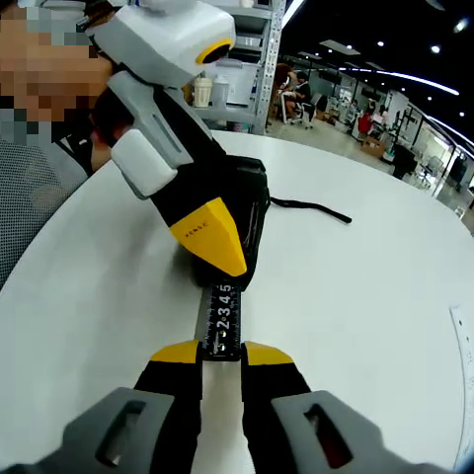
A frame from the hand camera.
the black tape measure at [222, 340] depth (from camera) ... 4 in.
